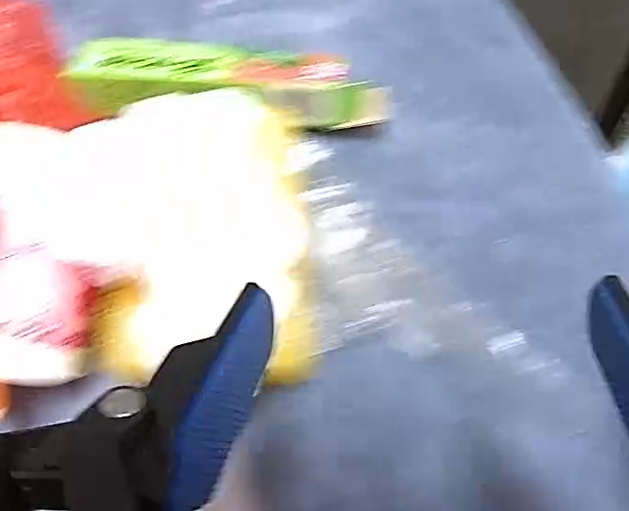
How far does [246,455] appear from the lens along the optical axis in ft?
0.69

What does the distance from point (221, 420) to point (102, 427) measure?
0.02 meters

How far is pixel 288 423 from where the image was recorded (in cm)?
21.7

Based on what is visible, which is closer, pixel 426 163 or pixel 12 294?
pixel 12 294

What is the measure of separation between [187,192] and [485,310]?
0.14 metres

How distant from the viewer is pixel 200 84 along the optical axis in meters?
0.27

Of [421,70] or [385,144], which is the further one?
[421,70]

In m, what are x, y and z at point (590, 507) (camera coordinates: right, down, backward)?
(0.101, 0.107, -0.194)

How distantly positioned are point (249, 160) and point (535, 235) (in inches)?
5.80

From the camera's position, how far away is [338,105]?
0.28 metres

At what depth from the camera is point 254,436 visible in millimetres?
214

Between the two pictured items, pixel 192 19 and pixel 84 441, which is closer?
pixel 84 441

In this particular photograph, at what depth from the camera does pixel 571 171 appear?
29.1 centimetres

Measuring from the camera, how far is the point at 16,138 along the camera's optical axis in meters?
0.18

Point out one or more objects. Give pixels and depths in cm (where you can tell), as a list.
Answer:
- green box (224, 81)
- blue-grey table (428, 108): 31.3 cm

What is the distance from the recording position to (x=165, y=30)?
1.142 ft

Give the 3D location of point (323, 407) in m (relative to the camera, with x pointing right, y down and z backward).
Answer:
(0.002, 0.060, -0.221)

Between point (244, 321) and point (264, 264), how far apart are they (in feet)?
0.29
